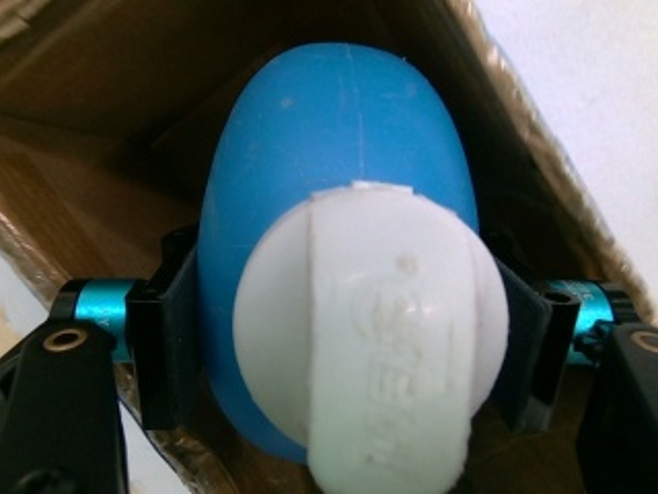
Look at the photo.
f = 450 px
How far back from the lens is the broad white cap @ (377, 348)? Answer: It's 0.056 m away.
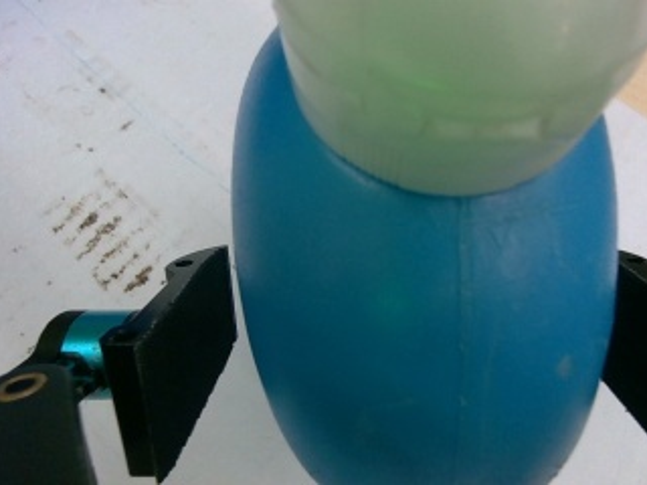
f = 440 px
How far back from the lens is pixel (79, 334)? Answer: It's 0.075 m away.
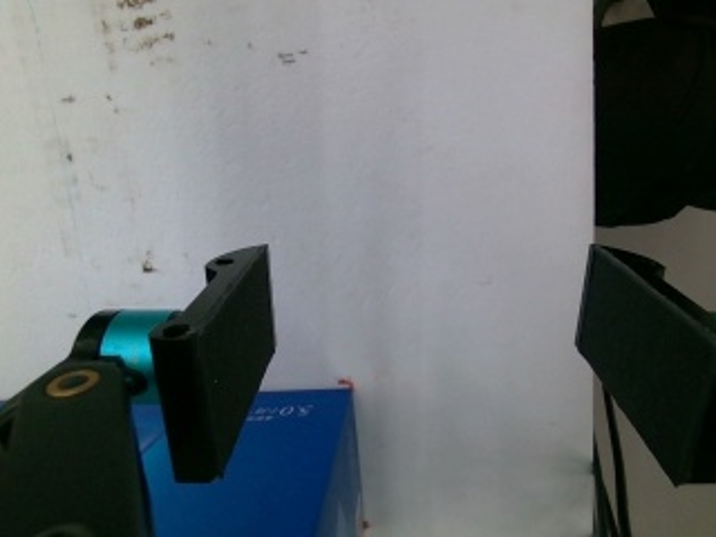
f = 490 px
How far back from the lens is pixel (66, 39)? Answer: It's 0.275 m away.
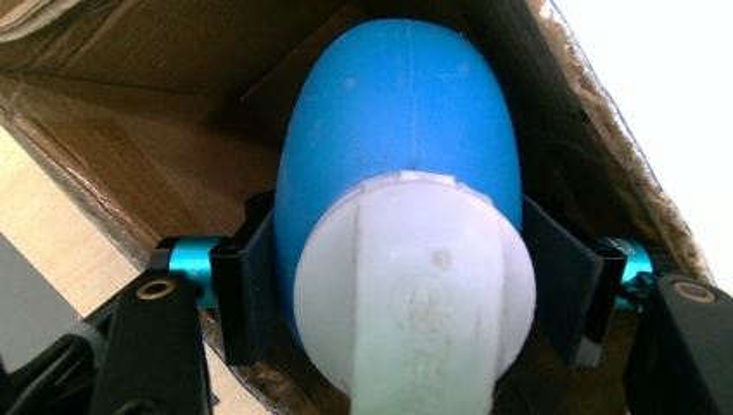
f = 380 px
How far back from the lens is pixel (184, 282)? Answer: It's 0.068 m away.
